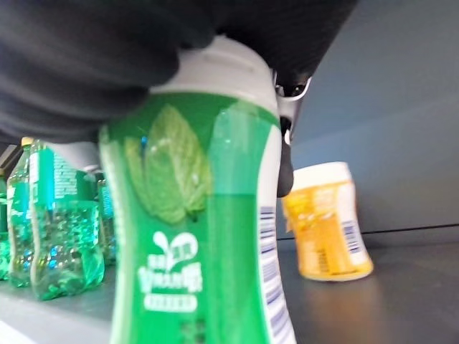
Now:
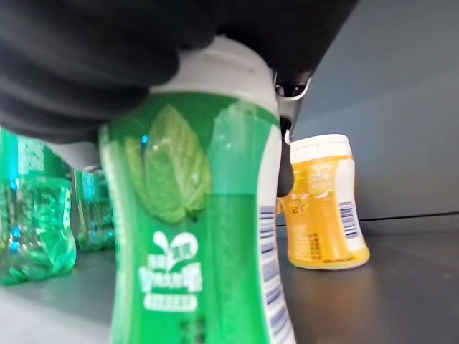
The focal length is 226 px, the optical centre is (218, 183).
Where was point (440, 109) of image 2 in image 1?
[436, 128]
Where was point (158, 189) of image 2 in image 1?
moved
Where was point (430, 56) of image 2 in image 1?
[424, 80]
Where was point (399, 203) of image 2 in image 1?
[401, 215]
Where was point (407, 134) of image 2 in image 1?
[405, 151]
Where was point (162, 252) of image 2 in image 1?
moved
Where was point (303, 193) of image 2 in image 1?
[309, 214]
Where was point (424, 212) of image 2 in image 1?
[426, 224]
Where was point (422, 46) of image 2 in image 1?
[416, 70]
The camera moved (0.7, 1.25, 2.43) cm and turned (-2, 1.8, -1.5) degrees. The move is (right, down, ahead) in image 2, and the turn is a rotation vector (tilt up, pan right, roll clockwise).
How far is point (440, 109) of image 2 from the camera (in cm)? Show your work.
Same point in image 1: (436, 128)
Lens distortion: small
Corrected for the turn = (436, 128) rotated by (2, -1.8, 1.5) degrees = (426, 127)
Disparity in y = 127 - 109 = 18 px
Pixels from centre = 127 - 183 = -56 px
Depth = (focal length * move down - pixels from centre * move ahead) / disparity = (226 * 1.25 - (-56) * 2.43) / 18 = (282.5 - (-136.08)) / 18 = 418.58 / 18 = 23.3 cm
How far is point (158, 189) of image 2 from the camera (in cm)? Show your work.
Same point in image 1: it moved, so can't triangulate
Depth by eye ≈ 5.2 cm
